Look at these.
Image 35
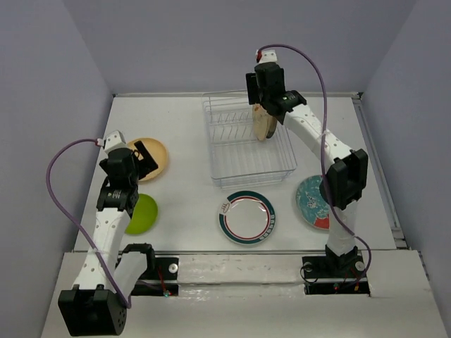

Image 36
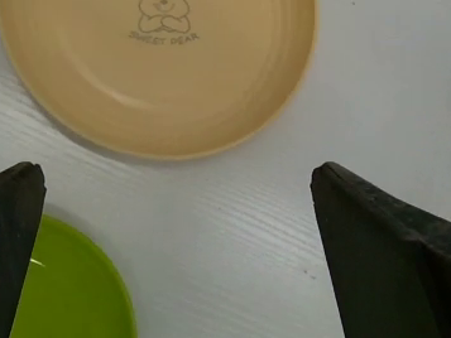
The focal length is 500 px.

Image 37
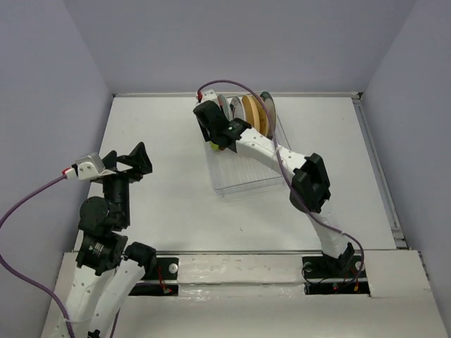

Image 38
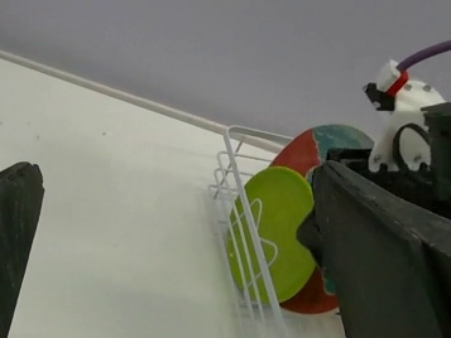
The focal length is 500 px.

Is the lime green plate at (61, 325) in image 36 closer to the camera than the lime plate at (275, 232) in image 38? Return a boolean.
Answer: true
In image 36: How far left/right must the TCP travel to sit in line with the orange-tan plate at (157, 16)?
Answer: 19 mm to the left
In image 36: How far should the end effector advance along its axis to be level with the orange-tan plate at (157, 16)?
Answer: 166 mm
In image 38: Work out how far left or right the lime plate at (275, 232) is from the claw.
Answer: 93 mm to the right
